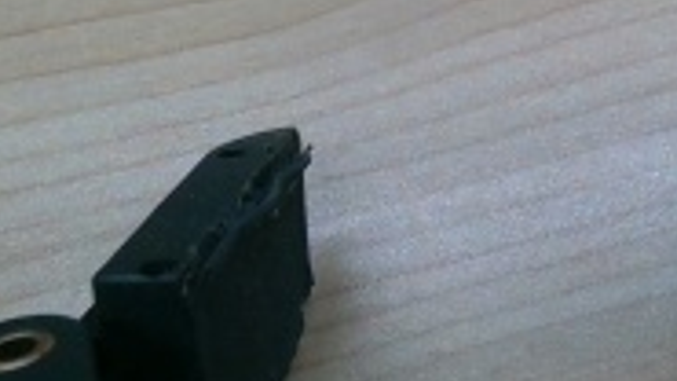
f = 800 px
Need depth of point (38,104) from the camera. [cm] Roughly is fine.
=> 13 centimetres.
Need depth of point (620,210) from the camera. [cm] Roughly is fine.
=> 11 centimetres.
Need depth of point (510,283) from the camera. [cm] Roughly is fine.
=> 11 centimetres.
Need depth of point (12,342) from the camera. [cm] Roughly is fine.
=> 7 centimetres.
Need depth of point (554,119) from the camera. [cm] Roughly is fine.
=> 12 centimetres.
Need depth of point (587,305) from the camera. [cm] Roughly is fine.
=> 11 centimetres.
